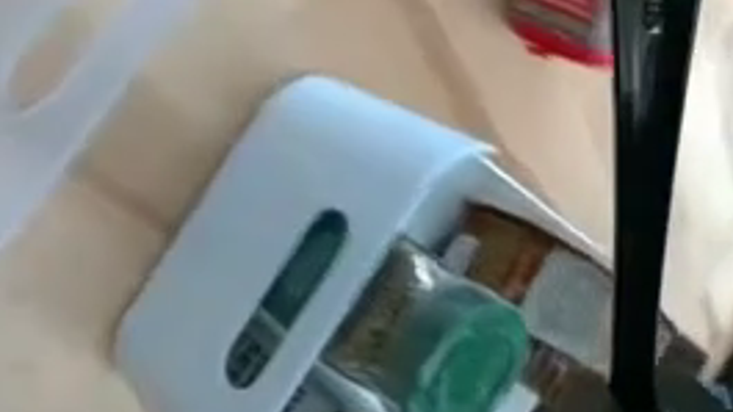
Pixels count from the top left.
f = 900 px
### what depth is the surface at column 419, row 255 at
9.7 inches

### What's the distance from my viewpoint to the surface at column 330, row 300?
9.6 inches

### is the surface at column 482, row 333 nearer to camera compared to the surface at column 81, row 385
Yes

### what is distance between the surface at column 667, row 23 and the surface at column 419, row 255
6.5 inches

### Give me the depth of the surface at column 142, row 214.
11.6 inches

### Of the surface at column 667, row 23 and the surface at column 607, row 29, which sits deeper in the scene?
The surface at column 607, row 29

